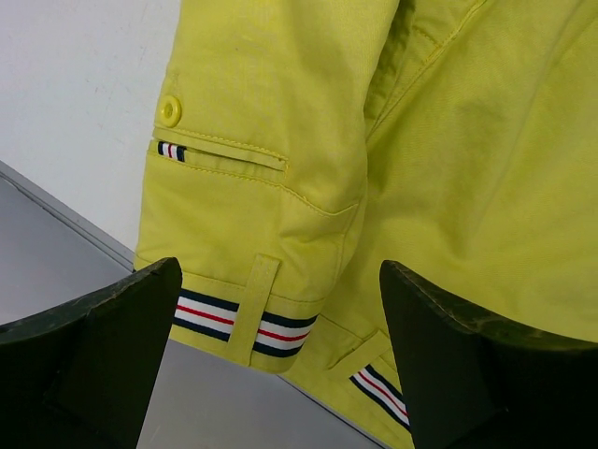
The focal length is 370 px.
Which of the spot at (64, 169) and the trousers @ (420, 168) is at the front, depth-wise? Answer in a sentence.
It looks like the trousers @ (420, 168) is nearer.
Out of the yellow button @ (169, 110) and the spot at (83, 224), which one is the farther away? Answer in a sentence.
The spot at (83, 224) is the farther one.
please estimate depth for the spot at (67, 314)
I need it in metres. Answer in a sentence.
That's 0.088 metres.
How far do you reckon the spot at (169, 316) is from the yellow button @ (169, 110)? I need it in metres. Tell me briefly.
Just about 0.105 metres.
how far is the spot at (83, 224) from the trousers @ (420, 168) in real life
I need it in metres. Tell me briefly.
0.264 metres or so.
I need to know which of the spot at (221, 415) and the spot at (169, 316) is farther from the camera. Answer in a sentence.
The spot at (221, 415) is the more distant one.
The spot at (67, 314) and the spot at (64, 169): distance? I need it in metres. Tell me briefly.
Straight line: 0.211 metres.
How far is the spot at (221, 415) located from the spot at (16, 112)? I need it in metres. Tell me briefly.
Somewhere around 0.257 metres.
